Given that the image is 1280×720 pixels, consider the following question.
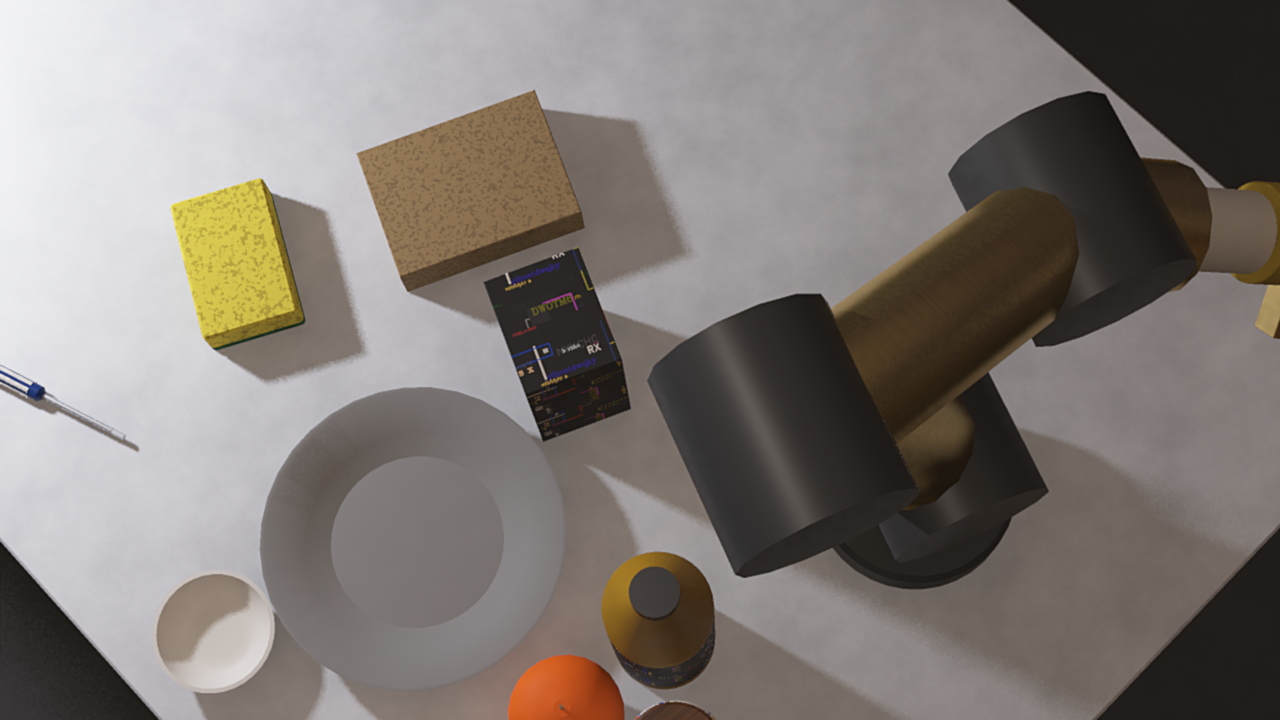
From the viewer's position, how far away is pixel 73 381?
139.5 centimetres

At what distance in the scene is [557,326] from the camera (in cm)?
125.8

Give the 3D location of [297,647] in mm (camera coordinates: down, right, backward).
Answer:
(195, -233, -1336)

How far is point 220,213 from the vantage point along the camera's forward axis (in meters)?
1.394

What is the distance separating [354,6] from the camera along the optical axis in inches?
57.73

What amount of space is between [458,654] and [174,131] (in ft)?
1.463

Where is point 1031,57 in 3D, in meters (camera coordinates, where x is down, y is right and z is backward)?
(-0.221, 0.285, -1.432)

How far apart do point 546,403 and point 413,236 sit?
0.588ft

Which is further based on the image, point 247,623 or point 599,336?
point 247,623

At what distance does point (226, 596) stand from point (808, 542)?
1.676 ft

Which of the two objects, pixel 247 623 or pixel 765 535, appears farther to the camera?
pixel 247 623

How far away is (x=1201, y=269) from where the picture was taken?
3.844 feet

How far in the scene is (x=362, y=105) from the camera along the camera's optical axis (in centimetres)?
144.4

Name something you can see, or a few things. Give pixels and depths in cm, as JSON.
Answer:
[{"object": "box", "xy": [560, 343], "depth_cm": 125.5}, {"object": "sponge", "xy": [237, 264], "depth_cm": 138.2}]

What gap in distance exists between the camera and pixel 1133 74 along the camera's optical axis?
2.128m

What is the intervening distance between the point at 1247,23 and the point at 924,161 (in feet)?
2.907

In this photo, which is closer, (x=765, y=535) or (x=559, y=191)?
(x=765, y=535)

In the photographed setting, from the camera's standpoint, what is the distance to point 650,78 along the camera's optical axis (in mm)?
1440
